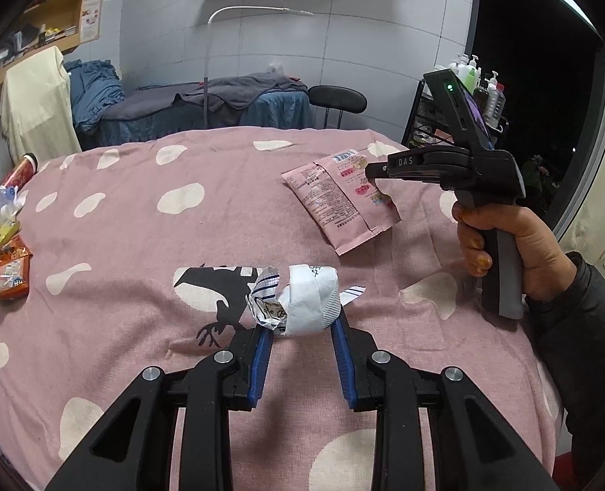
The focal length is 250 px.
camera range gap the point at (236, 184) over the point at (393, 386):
25.3 cm
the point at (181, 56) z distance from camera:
132.6 cm
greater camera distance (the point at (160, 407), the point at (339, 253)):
the point at (339, 253)
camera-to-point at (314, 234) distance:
26.0 cm
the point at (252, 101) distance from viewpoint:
78.7 cm
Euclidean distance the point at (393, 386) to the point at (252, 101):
95.4 cm
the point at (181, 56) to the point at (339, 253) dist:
211.6 cm
